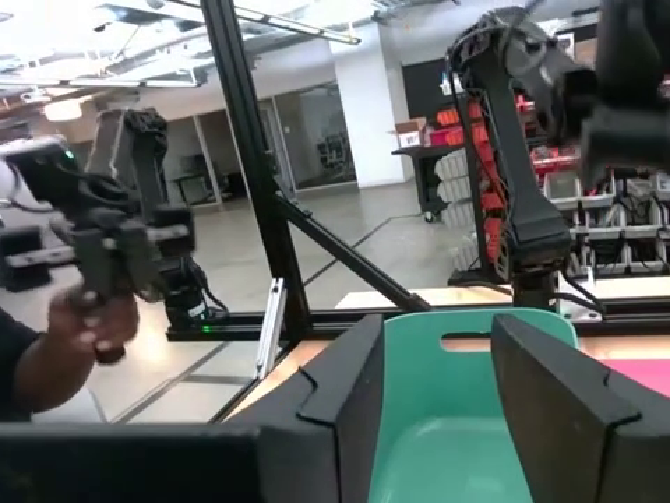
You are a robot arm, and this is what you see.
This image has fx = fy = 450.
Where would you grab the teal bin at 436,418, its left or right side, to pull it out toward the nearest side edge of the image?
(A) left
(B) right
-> B
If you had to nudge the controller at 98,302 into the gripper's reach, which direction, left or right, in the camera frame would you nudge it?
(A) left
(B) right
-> B
